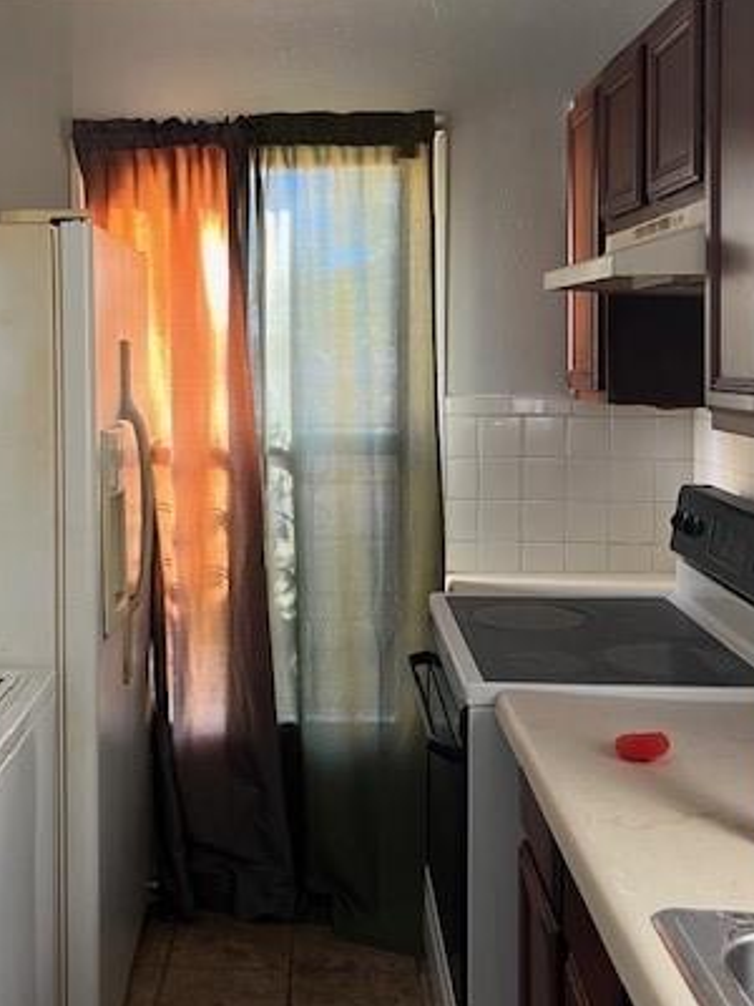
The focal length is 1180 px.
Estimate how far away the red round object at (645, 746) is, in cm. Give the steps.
Edges: (614, 748), (670, 748)
Actual size ≈ 7.9 cm
Size in pixels = 670 - 614 = 56 px
Depth = focal length × actual size / size in pixels = 1180 × 7.9 / 56 = 166.5 cm
